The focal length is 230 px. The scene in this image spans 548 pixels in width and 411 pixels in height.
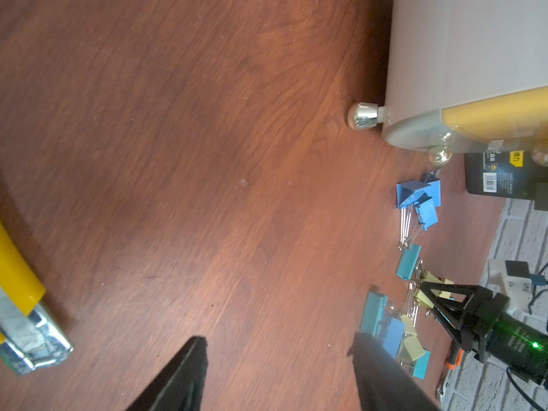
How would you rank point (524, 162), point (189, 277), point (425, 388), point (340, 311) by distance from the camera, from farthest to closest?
point (425, 388) > point (524, 162) > point (340, 311) > point (189, 277)

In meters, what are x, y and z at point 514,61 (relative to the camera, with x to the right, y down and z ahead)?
(0.118, -0.066, 0.109)

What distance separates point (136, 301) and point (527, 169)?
568 millimetres

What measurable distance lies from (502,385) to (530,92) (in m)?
0.794

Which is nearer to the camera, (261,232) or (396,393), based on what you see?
(396,393)

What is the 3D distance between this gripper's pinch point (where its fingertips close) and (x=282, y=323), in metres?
0.133

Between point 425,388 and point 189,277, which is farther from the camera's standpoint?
point 425,388

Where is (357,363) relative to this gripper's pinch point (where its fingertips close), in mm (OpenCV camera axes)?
(29, 6, -6)

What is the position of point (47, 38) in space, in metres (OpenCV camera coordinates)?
(-0.101, -0.070, 0.108)

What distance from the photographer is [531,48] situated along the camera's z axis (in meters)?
0.105

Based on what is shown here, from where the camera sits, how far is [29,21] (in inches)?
4.13

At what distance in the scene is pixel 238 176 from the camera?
0.560 feet

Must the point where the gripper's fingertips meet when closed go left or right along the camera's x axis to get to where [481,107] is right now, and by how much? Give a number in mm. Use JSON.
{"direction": "right", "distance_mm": 110}

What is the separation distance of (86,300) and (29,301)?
1.02 inches

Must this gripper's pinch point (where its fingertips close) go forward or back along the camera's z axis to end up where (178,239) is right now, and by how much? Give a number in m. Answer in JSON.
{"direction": "forward", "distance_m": 0.058}

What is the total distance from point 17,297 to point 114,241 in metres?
0.041

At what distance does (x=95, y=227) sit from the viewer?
0.127 metres

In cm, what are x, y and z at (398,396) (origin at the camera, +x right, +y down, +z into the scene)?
(3.3, 4.8, 5.9)

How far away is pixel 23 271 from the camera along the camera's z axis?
10.6 cm

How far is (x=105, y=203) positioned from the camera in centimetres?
12.8

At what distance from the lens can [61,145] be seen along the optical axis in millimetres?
115

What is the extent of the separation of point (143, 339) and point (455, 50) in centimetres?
25.1

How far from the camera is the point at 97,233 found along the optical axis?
0.420 ft

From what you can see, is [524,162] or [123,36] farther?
[524,162]

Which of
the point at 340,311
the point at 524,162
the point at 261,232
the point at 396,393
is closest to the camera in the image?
the point at 396,393

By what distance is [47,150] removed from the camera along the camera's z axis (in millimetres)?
113

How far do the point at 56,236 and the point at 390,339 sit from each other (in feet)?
1.269
